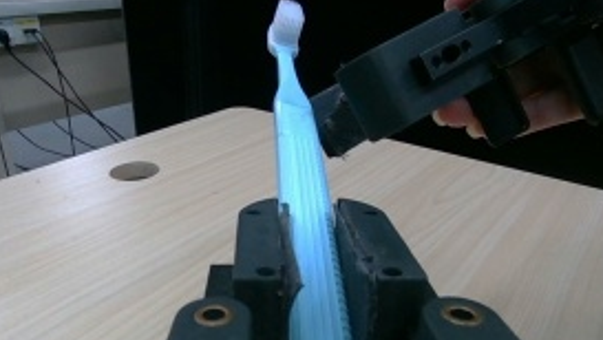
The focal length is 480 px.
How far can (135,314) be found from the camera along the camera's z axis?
0.278 meters

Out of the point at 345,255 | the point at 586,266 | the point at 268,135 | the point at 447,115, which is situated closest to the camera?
the point at 345,255

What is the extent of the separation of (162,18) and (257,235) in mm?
1452

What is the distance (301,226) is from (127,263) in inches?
10.32

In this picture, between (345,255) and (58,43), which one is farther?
(58,43)

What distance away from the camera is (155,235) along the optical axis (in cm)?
36.3

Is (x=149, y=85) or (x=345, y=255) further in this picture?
(x=149, y=85)

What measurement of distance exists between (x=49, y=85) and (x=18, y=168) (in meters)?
0.383

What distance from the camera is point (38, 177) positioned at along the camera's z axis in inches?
17.89

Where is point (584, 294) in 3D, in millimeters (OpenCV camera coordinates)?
(182, 81, 315)

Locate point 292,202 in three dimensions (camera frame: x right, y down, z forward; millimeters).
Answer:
(-2, 7, 110)

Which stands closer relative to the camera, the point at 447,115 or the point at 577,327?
the point at 447,115

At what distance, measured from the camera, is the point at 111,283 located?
0.304m

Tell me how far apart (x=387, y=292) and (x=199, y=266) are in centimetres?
27.1

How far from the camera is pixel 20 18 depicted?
4.771ft

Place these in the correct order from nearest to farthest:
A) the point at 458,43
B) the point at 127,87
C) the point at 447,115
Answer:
the point at 458,43 → the point at 447,115 → the point at 127,87

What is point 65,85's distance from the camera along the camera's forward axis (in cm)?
160.7

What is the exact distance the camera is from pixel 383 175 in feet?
1.574

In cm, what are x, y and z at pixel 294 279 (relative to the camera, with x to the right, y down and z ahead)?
(-0.1, 2.0, 8.6)

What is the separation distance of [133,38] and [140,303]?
4.158 ft

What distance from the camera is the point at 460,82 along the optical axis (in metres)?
0.143

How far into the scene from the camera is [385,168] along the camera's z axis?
49.6 cm

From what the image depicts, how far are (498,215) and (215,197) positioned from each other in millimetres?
243
